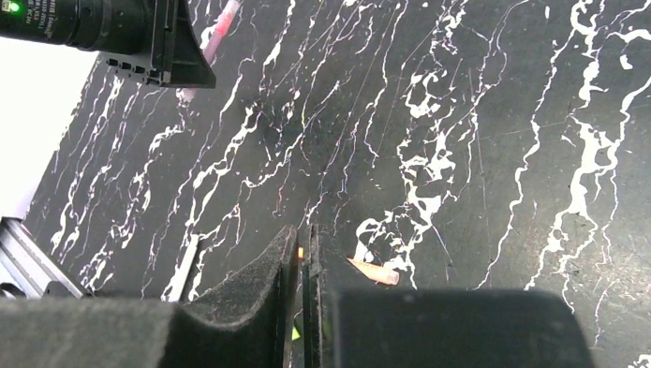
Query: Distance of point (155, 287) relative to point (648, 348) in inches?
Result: 16.9 inches
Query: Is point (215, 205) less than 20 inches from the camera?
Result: yes
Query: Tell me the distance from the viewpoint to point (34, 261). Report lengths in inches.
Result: 23.2 inches
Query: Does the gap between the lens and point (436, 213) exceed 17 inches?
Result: no
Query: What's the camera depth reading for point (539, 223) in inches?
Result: 10.7 inches
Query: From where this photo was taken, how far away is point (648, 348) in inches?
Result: 8.9 inches
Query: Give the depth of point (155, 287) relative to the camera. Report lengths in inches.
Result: 17.4 inches
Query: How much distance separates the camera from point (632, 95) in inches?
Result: 10.4 inches
